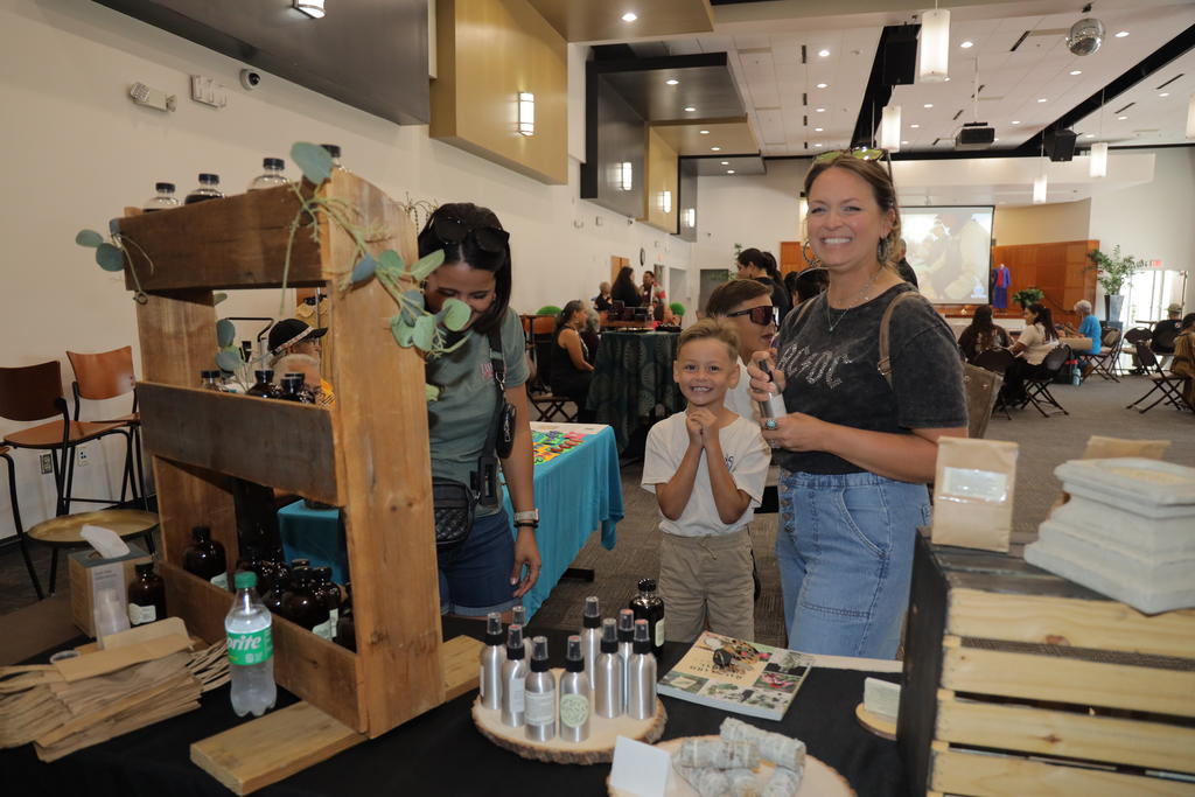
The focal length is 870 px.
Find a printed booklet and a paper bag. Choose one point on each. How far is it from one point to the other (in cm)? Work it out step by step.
Printed booklet: at (738, 677), depth ~ 142.2 cm
Paper bag: at (975, 493), depth ~ 114.5 cm
Gap across the image ~ 42.4 cm
Depth gap = 142.2 - 114.5 = 27.7 cm
Straight-line distance = sqrt(gap across the image**2 + depth gap**2) = sqrt(42.4**2 + 27.7**2) = 50.6 cm
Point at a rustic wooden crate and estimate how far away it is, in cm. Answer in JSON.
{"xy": [295, 440], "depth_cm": 125.8}
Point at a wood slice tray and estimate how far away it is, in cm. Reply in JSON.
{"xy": [564, 747], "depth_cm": 120.8}
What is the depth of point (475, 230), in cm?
167.9
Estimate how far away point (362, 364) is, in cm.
122.5
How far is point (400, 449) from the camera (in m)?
1.286
